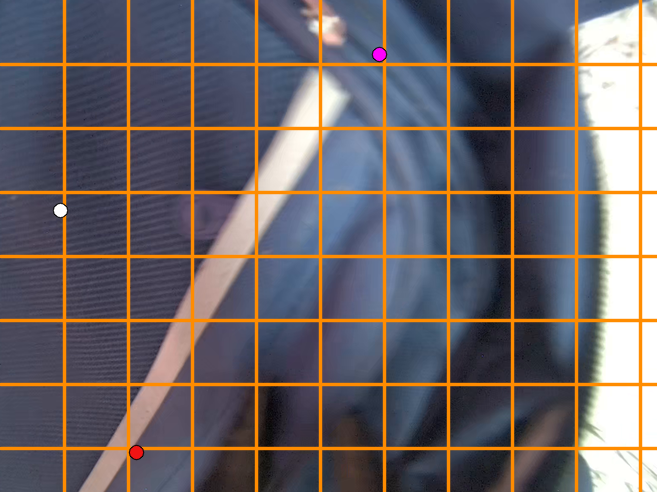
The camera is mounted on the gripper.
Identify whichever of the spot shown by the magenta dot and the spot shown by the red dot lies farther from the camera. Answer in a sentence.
Between the spot shown by the magenta dot and the spot shown by the red dot, the more distant from the lens is the spot shown by the red dot.
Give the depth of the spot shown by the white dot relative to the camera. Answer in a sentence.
The range from the camera to the spot shown by the white dot is 82 mm.
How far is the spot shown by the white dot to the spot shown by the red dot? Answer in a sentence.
Measured point to point, the spot shown by the white dot and the spot shown by the red dot are 86 mm apart.
